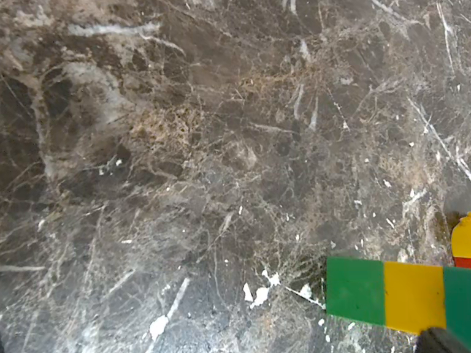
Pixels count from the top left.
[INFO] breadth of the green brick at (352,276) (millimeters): 34
